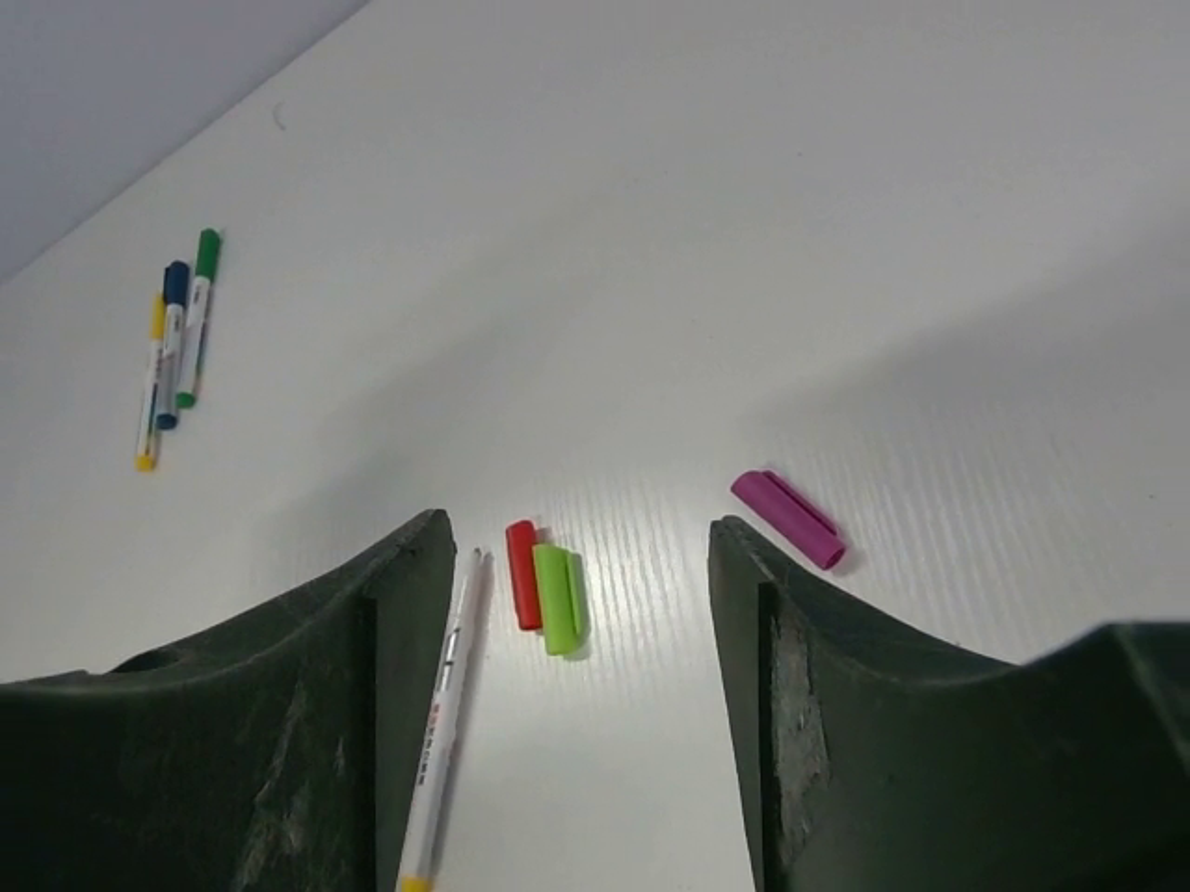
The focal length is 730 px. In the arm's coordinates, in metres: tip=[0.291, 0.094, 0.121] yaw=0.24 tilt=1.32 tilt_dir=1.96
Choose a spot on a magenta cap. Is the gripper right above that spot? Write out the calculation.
Magenta cap: at (763, 491)
Going straight down, the gripper lands at: (776, 607)
Error right in the image ~ 0.002 m
Error up in the image ~ 0.037 m
Image right, in the arm's axes = (cos(yaw), sin(yaw)) = (cos(0.24), sin(0.24)) = (0.971, 0.238)
Image up, in the arm's axes = (-sin(yaw), cos(yaw)) = (-0.238, 0.971)
Move = error right * image right + error up * image up = 0.002 * (0.971, 0.238) + 0.037 * (-0.238, 0.971) = (-0.007, 0.036) m
New position = tip + move = (0.291, 0.094) + (-0.007, 0.036) = (0.284, 0.130) m
Length of the move = sqrt((-0.007)**2 + 0.036**2) = 0.037 m
Lined up (within 0.02 m)? 0.037 >= 0.02, so no
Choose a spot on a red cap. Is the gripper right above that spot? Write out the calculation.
Red cap: at (523, 537)
Going straight down, the gripper lands at: (776, 607)
Error right in the image ~ -0.098 m
Error up in the image ~ 0.034 m
Image right, in the arm's axes = (cos(yaw), sin(yaw)) = (cos(0.24), sin(0.24)) = (0.971, 0.238)
Image up, in the arm's axes = (-sin(yaw), cos(yaw)) = (-0.238, 0.971)
Move = error right * image right + error up * image up = -0.098 * (0.971, 0.238) + 0.034 * (-0.238, 0.971) = (-0.103, 0.010) m
New position = tip + move = (0.291, 0.094) + (-0.103, 0.010) = (0.188, 0.104) m
Length of the move = sqrt((-0.103)**2 + 0.010**2) = 0.103 m
Lined up (within 0.02 m)? 0.103 >= 0.02, so no
